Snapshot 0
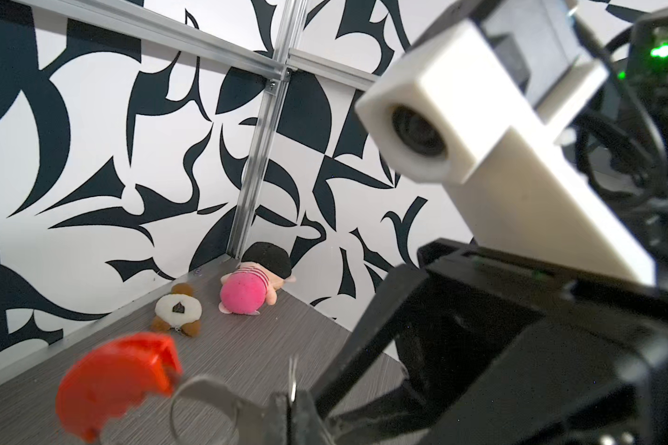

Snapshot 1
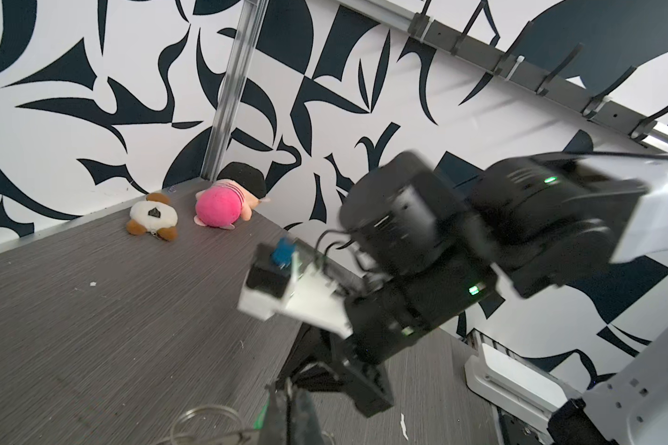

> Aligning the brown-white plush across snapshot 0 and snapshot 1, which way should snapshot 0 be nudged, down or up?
Up.
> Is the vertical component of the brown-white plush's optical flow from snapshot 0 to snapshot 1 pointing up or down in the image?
Up.
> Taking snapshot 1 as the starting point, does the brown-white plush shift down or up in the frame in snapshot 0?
Down.
